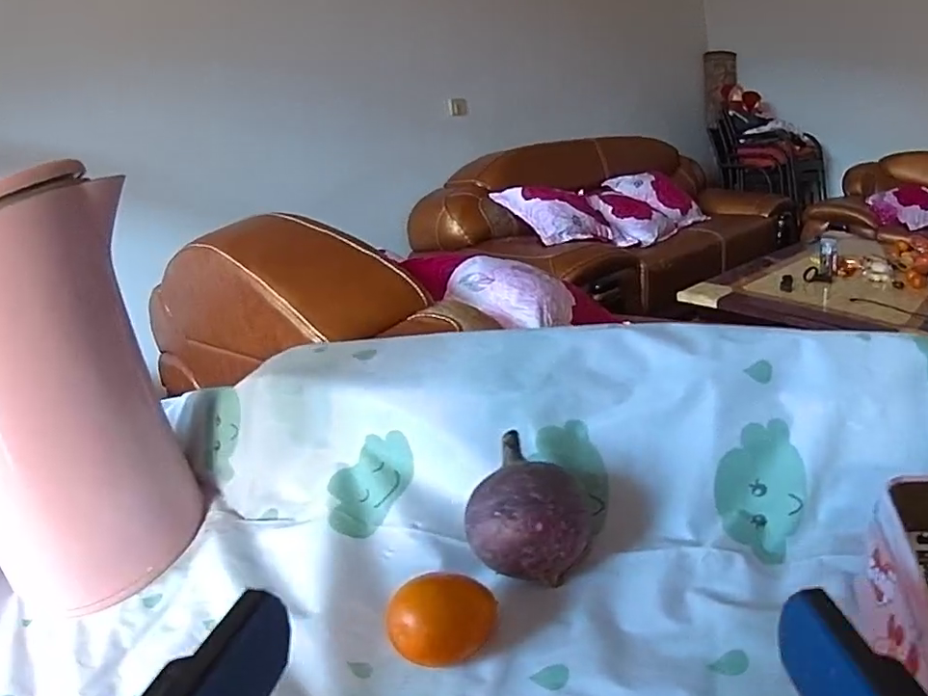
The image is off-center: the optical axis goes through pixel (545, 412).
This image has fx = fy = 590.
pos of the pink kettle relative to cam, x forward, y right, z up, in mm (197, -227, 19)
